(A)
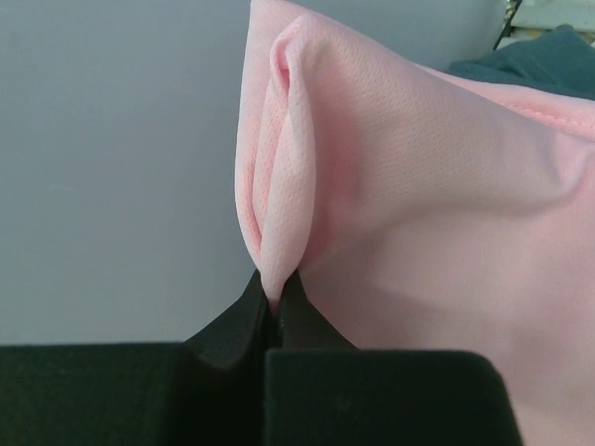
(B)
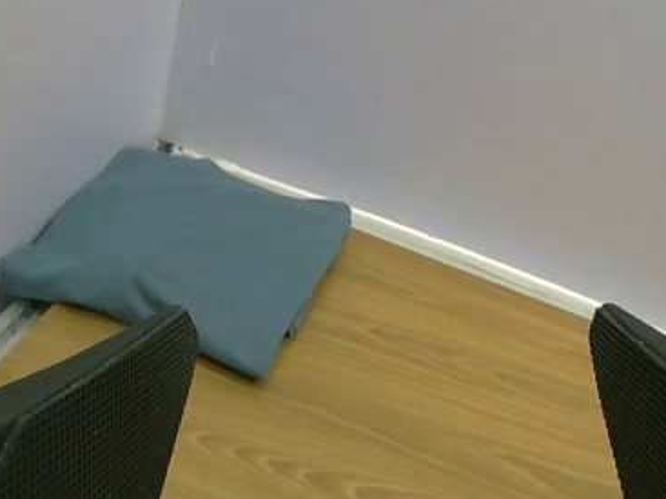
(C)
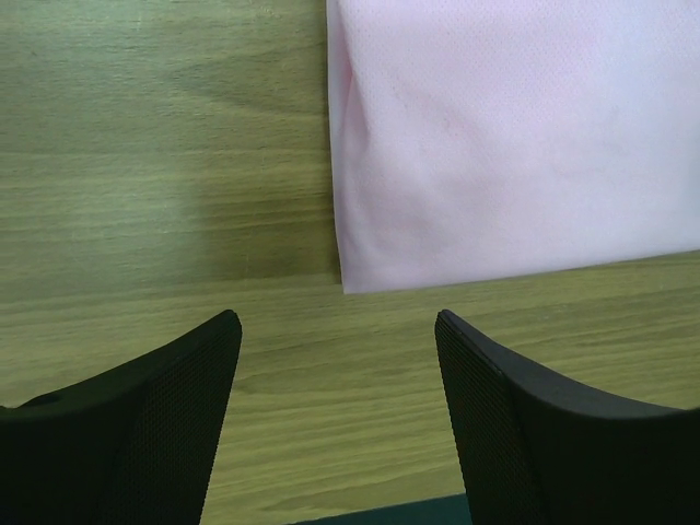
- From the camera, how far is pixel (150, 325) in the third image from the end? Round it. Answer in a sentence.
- The depth of pixel (150, 325) in the third image from the end is 0.22 meters.
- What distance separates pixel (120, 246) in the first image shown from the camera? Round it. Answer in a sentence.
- Seen from the camera, pixel (120, 246) in the first image shown lies at a depth of 0.19 meters.
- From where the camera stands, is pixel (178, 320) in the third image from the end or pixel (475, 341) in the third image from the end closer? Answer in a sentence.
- Checking pixel (178, 320) in the third image from the end against pixel (475, 341) in the third image from the end, the one with less depth is pixel (475, 341) in the third image from the end.
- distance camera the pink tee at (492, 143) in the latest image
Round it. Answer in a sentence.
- Seen from the camera, the pink tee at (492, 143) in the latest image lies at a depth of 0.16 meters.
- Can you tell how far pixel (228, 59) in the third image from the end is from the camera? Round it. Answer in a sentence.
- The distance between the lens and pixel (228, 59) in the third image from the end is 0.17 meters.
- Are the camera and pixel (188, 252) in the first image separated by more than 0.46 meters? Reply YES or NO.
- NO.
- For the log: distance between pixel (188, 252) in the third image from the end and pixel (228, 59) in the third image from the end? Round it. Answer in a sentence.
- In the real scene, pixel (188, 252) in the third image from the end and pixel (228, 59) in the third image from the end are separated by 0.10 meters, point to point.
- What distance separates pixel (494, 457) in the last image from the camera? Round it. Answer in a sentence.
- Along the camera's viewing axis, pixel (494, 457) in the last image is 0.09 meters out.
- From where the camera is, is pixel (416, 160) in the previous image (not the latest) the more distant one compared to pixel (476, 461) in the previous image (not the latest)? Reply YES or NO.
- YES.
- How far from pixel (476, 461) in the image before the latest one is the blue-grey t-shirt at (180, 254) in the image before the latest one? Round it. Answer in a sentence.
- The distance of the blue-grey t-shirt at (180, 254) in the image before the latest one from pixel (476, 461) in the image before the latest one is about 0.29 meters.
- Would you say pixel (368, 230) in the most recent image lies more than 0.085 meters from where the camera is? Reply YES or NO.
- YES.
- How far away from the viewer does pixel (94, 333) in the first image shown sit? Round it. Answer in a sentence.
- Pixel (94, 333) in the first image shown has a depth from the camera of 0.20 meters.
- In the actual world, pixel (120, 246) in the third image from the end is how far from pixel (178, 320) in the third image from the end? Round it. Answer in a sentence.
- Measured in 3D, the distance from pixel (120, 246) in the third image from the end to pixel (178, 320) in the third image from the end is 0.06 meters.
